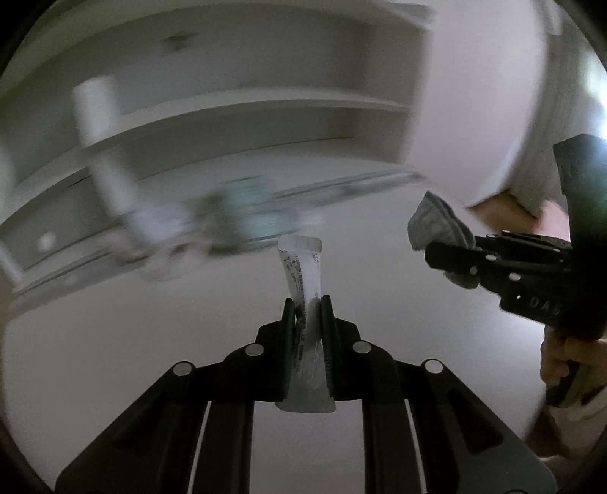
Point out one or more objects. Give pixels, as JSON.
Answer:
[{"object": "clear wrapper", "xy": [301, 266]}]

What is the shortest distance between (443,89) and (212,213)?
30.87 inches

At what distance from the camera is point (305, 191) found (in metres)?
0.289

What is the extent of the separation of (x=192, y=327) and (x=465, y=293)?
263 mm

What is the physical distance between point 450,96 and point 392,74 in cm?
44.3

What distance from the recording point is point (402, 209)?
28.8 centimetres

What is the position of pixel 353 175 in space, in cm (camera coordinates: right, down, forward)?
(7.9, -11.4, 33.2)

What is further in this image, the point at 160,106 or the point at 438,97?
the point at 438,97

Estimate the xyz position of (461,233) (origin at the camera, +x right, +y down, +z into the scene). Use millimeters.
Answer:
(102, -12, 122)

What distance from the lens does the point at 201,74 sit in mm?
253

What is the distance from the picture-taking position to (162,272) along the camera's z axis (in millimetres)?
190

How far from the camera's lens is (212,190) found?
0.277m

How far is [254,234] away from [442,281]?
197 millimetres

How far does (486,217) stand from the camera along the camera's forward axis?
139.8cm

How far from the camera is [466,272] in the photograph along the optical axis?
12.6 centimetres

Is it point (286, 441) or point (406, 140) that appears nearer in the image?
point (286, 441)

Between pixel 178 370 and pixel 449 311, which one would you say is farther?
pixel 449 311

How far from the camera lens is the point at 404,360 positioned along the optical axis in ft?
0.513
